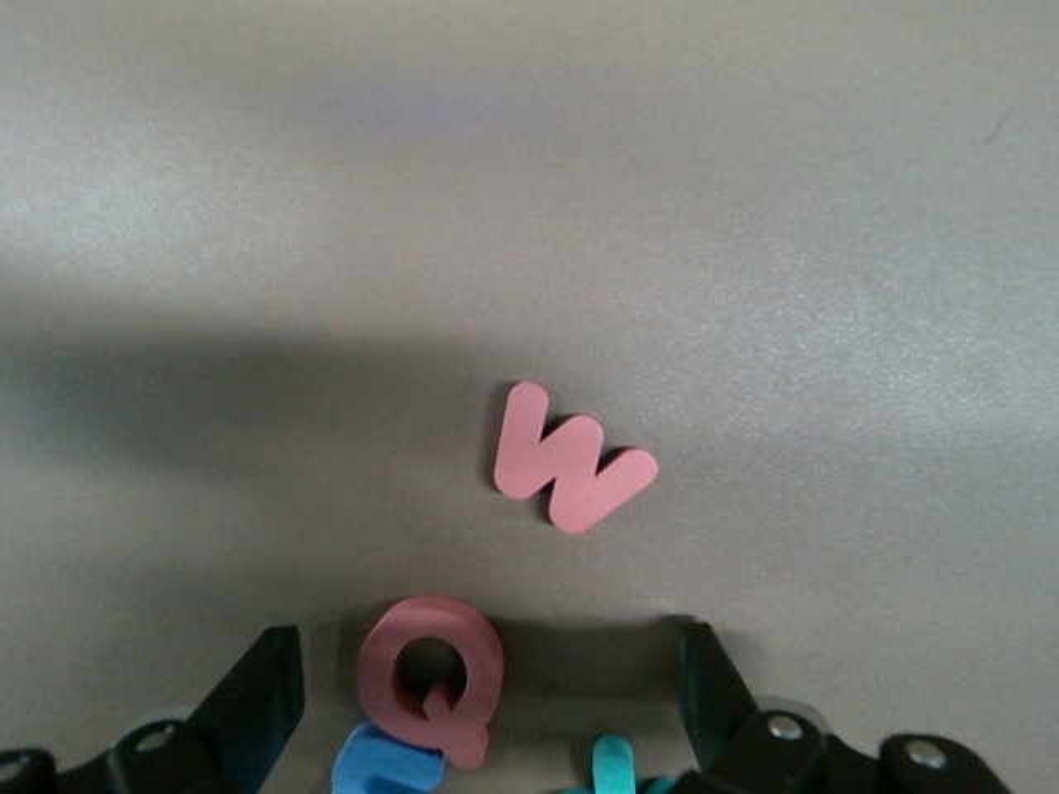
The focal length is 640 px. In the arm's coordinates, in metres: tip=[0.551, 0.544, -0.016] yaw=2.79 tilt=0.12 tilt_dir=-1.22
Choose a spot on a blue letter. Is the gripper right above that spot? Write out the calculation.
Blue letter: at (383, 765)
Going straight down, the gripper lands at: (490, 632)
Error right in the image: about -0.022 m
Error up in the image: about -0.022 m
Image right, in the arm's axes = (cos(yaw), sin(yaw)) = (cos(2.79), sin(2.79)) = (-0.939, 0.344)
Image up, in the arm's axes = (-sin(yaw), cos(yaw)) = (-0.344, -0.939)
Move = error right * image right + error up * image up = -0.022 * (-0.939, 0.344) + (-0.022) * (-0.344, -0.939) = (0.028, 0.013) m
Target = tip + move = (0.551, 0.544) + (0.028, 0.013) = (0.579, 0.557) m
Distance to move = sqrt(0.028^2 + 0.013^2) = 0.031 m
Lined up (within 0.02 m)? 0.031 >= 0.02, so no
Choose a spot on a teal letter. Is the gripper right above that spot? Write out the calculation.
Teal letter: at (614, 768)
Going straight down, the gripper lands at: (490, 632)
Error right in the image: about 0.030 m
Error up in the image: about -0.022 m
Image right, in the arm's axes = (cos(yaw), sin(yaw)) = (cos(2.79), sin(2.79)) = (-0.939, 0.344)
Image up, in the arm's axes = (-sin(yaw), cos(yaw)) = (-0.344, -0.939)
Move = error right * image right + error up * image up = 0.030 * (-0.939, 0.344) + (-0.022) * (-0.344, -0.939) = (-0.021, 0.031) m
Target = tip + move = (0.551, 0.544) + (-0.021, 0.031) = (0.530, 0.575) m
Distance to move = sqrt((-0.021)^2 + 0.031^2) = 0.037 m
Lined up (within 0.02 m)? 0.037 >= 0.02, so no
